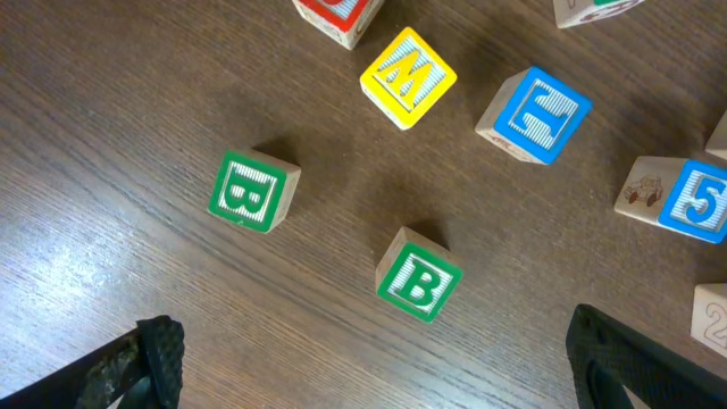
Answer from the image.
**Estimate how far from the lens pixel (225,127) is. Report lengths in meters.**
Approximately 0.191 m.

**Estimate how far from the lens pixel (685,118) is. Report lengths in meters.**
Approximately 0.179 m.

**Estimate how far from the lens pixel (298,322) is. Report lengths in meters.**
Approximately 0.207 m.

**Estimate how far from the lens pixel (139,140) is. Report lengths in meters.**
Approximately 0.194 m.

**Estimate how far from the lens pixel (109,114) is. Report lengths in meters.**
Approximately 0.192 m.

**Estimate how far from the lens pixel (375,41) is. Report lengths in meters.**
Approximately 0.180 m.

